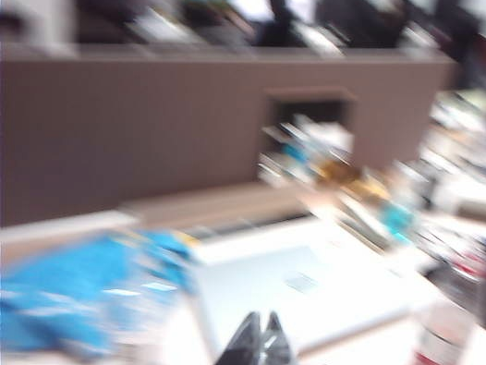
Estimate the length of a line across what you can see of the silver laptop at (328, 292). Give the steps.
Physical span ~ 33.6 cm
Endpoints: (203, 319), (399, 277)
Span in the image = sqrt((399 - 203)**2 + (319 - 277)**2) = 200 px
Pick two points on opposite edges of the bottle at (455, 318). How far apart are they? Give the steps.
Physical span ~ 5.6 cm
Endpoints: (428, 310), (475, 324)
Span in the image = sqrt((475 - 428)**2 + (324 - 310)**2) = 49 px
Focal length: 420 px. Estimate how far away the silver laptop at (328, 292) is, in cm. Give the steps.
Depth = focal length * physical span / span in the image = 420 * 33.6 / 200 = 70.6 cm
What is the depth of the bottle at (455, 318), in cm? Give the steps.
Depth = focal length * physical span / span in the image = 420 * 5.6 / 49 = 48.0 cm
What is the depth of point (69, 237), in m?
0.771
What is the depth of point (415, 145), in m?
1.199
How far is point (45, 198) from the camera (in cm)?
77.6
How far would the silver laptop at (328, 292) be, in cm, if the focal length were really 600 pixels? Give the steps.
Depth = focal length * physical span / span in the image = 600 * 33.6 / 200 = 100.8 cm
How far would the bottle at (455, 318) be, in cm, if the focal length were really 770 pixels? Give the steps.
Depth = focal length * physical span / span in the image = 770 * 5.6 / 49 = 88.0 cm
